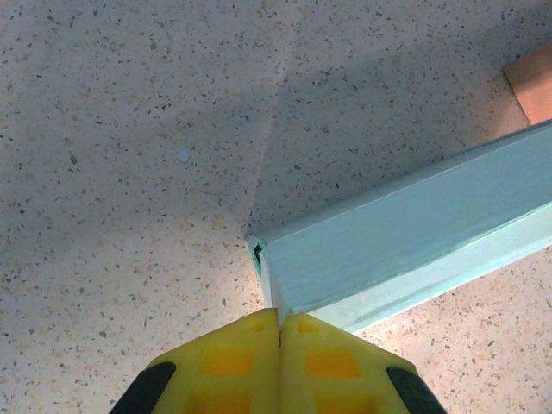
depth of the paper box at (405, 233) = 107 mm
estimated depth of point (308, 212) = 219 mm
farthest of point (132, 111) and point (395, 290) = point (132, 111)
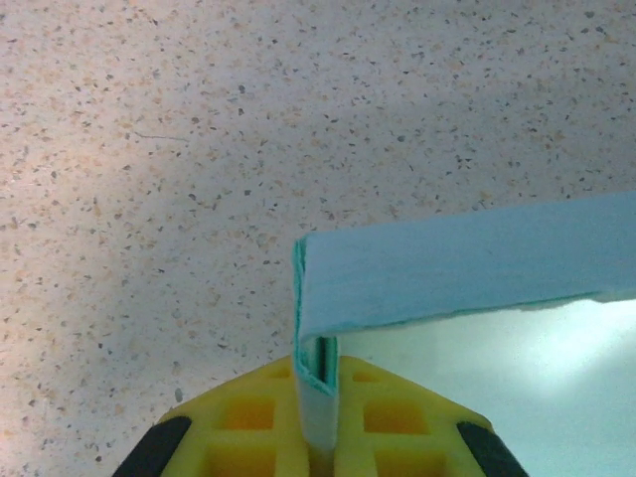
depth of point (181, 102) = 187 mm
estimated depth of point (86, 301) = 172 mm
